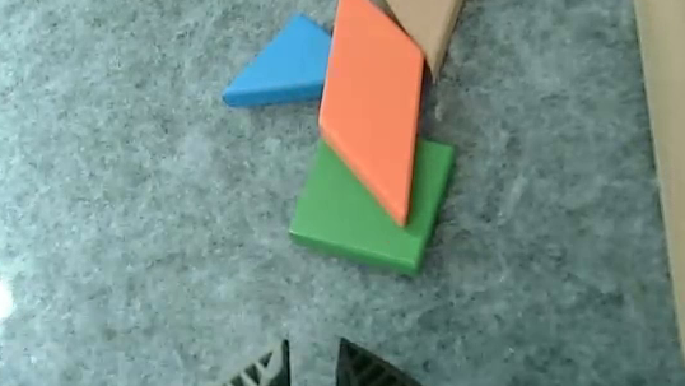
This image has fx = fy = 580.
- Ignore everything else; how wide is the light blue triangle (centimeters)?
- About 2.6 cm, judging by the image.
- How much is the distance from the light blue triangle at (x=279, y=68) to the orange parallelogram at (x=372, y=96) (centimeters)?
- Best guess: 2.7 cm.
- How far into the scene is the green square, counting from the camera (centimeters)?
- The camera is 13.9 cm from the green square.
